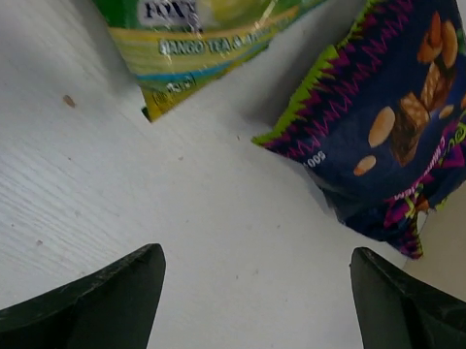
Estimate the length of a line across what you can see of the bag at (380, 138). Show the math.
True span ≈ 15.9 cm
Opposite edges: (331, 204), (462, 30)
Span in pixels = √((462 - 331)² + (204 - 30)²) = 218 px
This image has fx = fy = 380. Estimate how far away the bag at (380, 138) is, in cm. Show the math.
Depth = focal length · true span / span in pixels = 380 · 15.9 / 218 = 27.7 cm
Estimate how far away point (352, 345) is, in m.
0.528
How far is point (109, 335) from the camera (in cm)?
10.2
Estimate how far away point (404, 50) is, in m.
0.247
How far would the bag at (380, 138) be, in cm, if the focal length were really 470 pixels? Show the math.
Depth = focal length · true span / span in pixels = 470 · 15.9 / 218 = 34.3 cm
